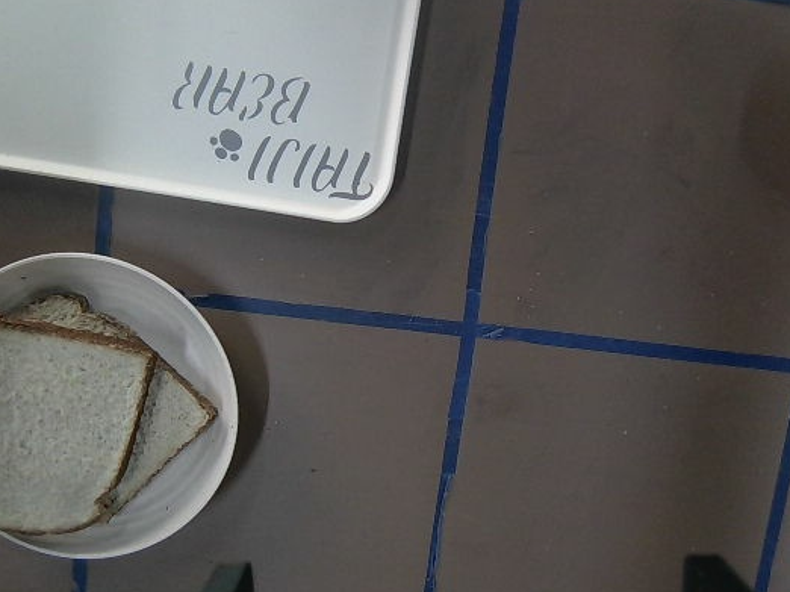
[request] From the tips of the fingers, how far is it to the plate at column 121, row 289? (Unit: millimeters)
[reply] Roughly 363 mm.
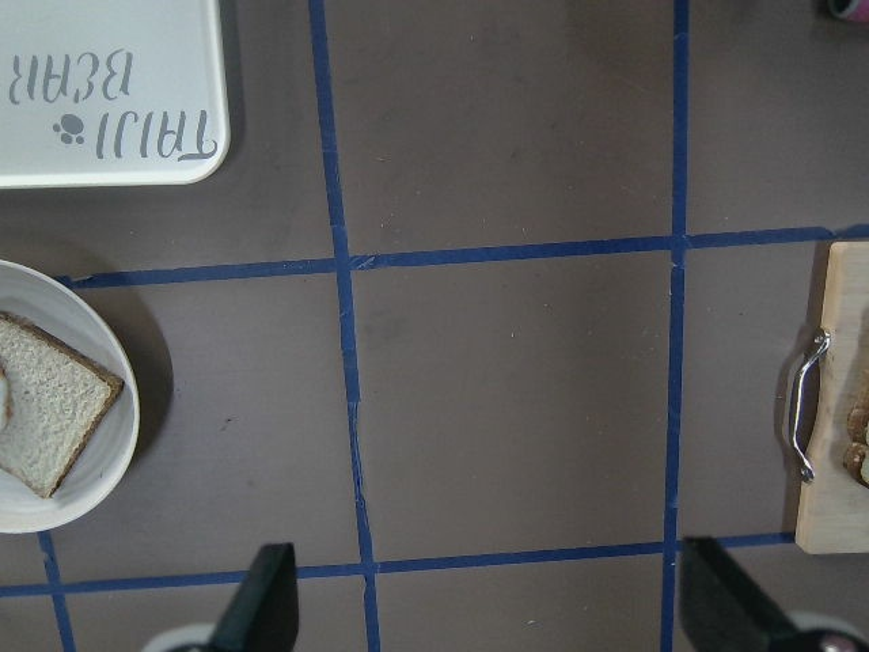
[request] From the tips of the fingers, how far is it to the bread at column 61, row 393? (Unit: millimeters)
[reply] Roughly 390 mm.
